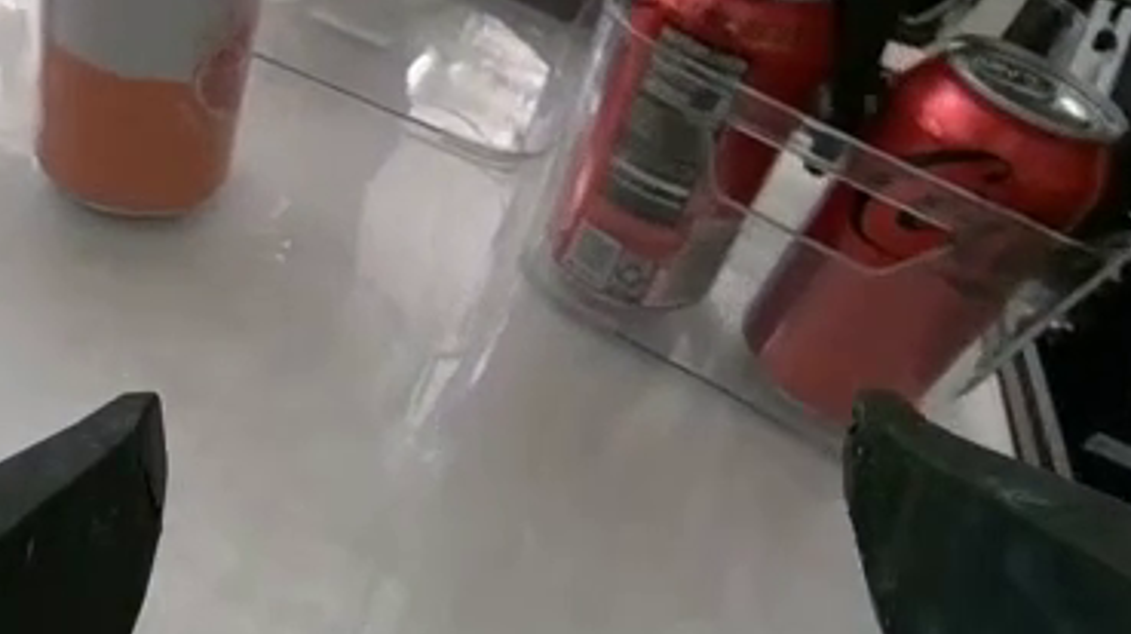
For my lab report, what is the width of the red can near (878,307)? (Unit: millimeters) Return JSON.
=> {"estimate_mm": 60}
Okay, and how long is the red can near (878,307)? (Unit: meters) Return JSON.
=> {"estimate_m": 0.130}
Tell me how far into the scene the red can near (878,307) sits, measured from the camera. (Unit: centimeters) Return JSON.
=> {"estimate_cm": 30.9}
